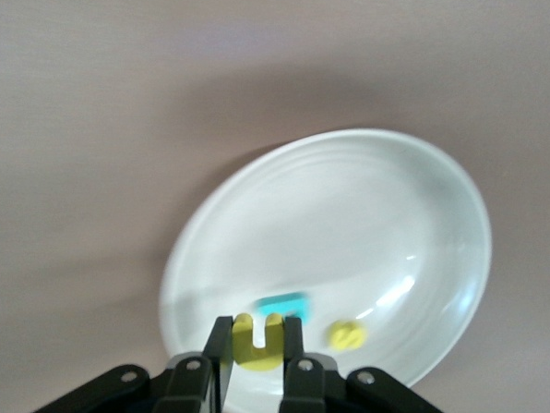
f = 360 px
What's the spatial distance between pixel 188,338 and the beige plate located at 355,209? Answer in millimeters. approximately 123 millimeters
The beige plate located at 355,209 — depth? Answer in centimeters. approximately 21.2 centimeters
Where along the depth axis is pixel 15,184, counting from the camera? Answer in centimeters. approximately 17.6 centimeters
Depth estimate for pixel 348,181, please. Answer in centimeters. approximately 20.3 centimeters
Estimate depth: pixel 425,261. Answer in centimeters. approximately 23.2 centimeters
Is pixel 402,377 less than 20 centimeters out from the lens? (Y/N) N
